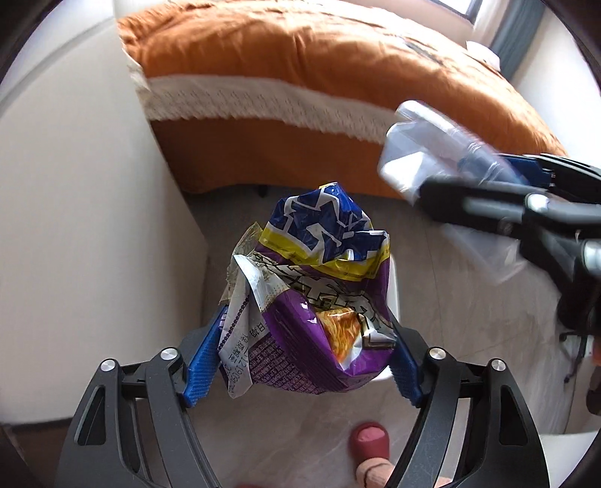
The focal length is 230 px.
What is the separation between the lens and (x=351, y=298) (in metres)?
0.09

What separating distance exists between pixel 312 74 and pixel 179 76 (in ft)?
0.74

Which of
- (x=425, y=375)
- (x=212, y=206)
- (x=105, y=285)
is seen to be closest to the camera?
(x=425, y=375)

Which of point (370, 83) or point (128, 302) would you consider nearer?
point (128, 302)

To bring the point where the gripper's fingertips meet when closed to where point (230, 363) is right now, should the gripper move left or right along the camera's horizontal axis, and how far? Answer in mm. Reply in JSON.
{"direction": "left", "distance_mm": 29}

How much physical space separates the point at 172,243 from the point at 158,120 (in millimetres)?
238

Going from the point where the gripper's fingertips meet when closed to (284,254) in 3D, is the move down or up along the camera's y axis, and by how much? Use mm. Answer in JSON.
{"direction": "up", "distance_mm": 33}

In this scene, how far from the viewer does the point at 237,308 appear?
0.09 metres

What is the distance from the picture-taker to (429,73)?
0.29 metres

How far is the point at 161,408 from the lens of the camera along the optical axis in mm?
45

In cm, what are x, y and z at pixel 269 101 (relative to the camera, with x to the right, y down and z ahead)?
(-5.4, -26.1, 34.0)

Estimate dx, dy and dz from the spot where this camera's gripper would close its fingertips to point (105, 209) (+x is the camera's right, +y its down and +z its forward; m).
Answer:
(-0.190, -0.076, 0.033)

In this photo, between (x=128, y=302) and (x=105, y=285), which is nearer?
(x=105, y=285)

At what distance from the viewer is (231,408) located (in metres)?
0.48

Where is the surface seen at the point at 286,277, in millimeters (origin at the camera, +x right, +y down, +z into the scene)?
(-6, 11, 93)

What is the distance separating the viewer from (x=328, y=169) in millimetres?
523

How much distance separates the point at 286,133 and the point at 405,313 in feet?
1.89

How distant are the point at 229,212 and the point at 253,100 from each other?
1.331 feet

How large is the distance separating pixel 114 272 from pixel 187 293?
240 mm

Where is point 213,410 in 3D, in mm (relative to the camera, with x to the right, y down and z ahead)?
(-227, 413, 466)

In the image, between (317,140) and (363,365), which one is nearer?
(363,365)

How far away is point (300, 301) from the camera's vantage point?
81 millimetres

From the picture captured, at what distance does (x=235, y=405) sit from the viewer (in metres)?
0.48

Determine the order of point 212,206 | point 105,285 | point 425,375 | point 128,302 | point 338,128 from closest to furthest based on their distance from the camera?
point 425,375 → point 105,285 → point 128,302 → point 338,128 → point 212,206

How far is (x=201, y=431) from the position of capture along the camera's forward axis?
434 millimetres

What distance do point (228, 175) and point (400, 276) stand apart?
57.3 cm

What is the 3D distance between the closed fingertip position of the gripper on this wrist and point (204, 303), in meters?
0.52
